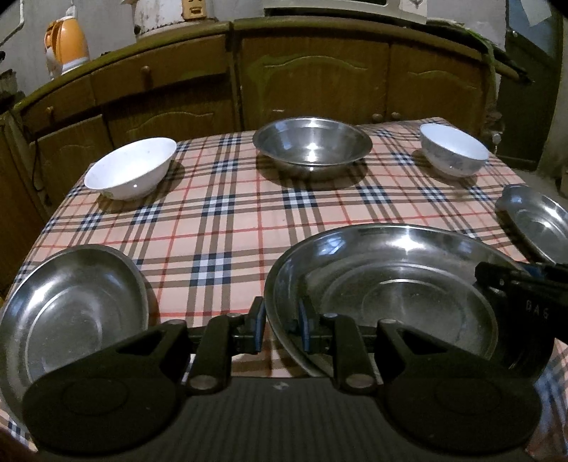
> Which one's nearer, the spot at (457, 68) or the spot at (244, 287)?
the spot at (244, 287)
> Which one's nearer, the spot at (118, 129) or the spot at (223, 234)?
the spot at (223, 234)
> Which one's nearer, the spot at (361, 183) or the spot at (102, 415)?
the spot at (102, 415)
> How far into the scene is the spot at (78, 252), counting from the camera?
0.231 m
> What's the length of the vector from the spot at (78, 252) to the spot at (457, 68)?
0.925 m
> Kindly provide the distance between the spot at (244, 287) and the spot at (118, 129).
0.660 m
> distance the spot at (223, 234) and the spot at (102, 415)
0.253 m
